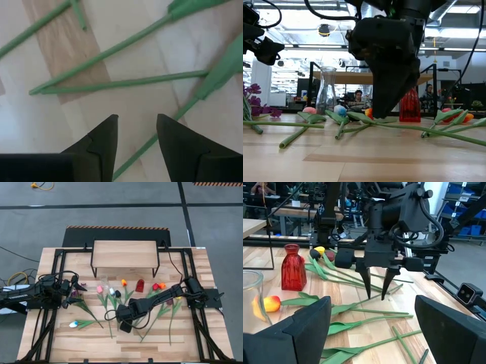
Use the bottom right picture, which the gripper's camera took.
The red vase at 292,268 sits 398 mm from the camera.
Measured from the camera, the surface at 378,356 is 279 mm away.
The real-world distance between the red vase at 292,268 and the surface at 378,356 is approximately 279 mm.
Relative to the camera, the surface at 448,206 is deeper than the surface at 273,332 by 4421 mm.
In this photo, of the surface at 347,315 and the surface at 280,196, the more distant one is the surface at 280,196.
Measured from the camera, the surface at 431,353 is 299 mm away.
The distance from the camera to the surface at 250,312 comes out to 181 mm.
